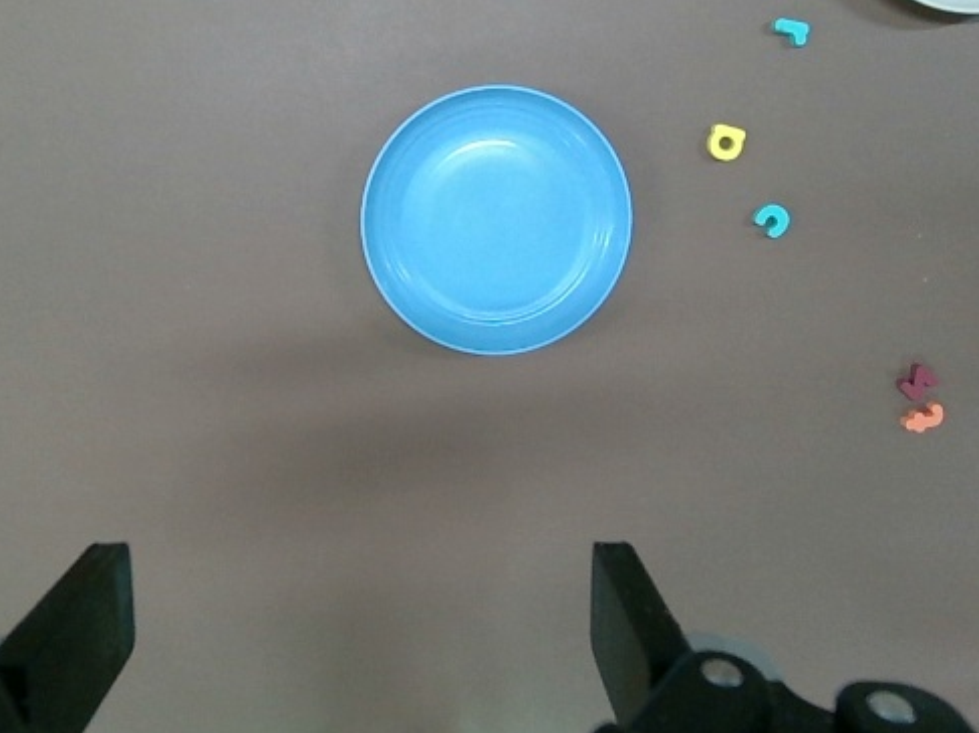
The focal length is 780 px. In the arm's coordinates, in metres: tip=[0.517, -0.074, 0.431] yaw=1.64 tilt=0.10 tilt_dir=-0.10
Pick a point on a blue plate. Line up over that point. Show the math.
Blue plate: at (498, 196)
Spot straight below the gripper: (408, 241)
Offset right in the image ~ 0.067 m
Offset up in the image ~ 0.031 m
Image right, in the arm's axes = (cos(yaw), sin(yaw)) = (cos(1.64), sin(1.64)) = (-0.069, 0.998)
Image up, in the arm's axes = (-sin(yaw), cos(yaw)) = (-0.998, -0.069)
Move = offset right * image right + offset up * image up = 0.067 * (-0.069, 0.998) + 0.031 * (-0.998, -0.069) = (-0.036, 0.065) m
New position = tip + move = (0.517, -0.074) + (-0.036, 0.065) = (0.481, -0.009) m
Length of the move = sqrt((-0.036)**2 + 0.065**2) = 0.074 m
Lined up before the move (within 0.02 m)? 0.074 >= 0.02, so no
